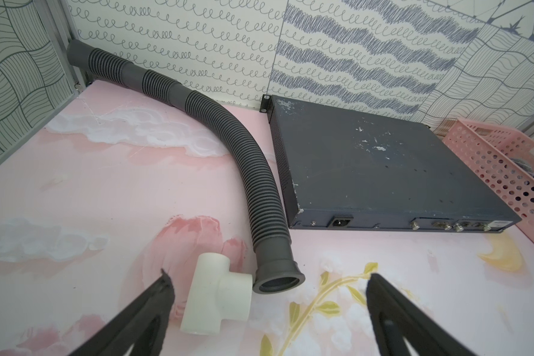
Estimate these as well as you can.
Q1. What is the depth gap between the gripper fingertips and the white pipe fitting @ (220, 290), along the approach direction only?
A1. 60 mm

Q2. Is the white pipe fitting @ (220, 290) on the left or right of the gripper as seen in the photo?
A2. Left

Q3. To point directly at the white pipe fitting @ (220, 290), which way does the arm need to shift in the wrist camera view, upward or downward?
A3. Down

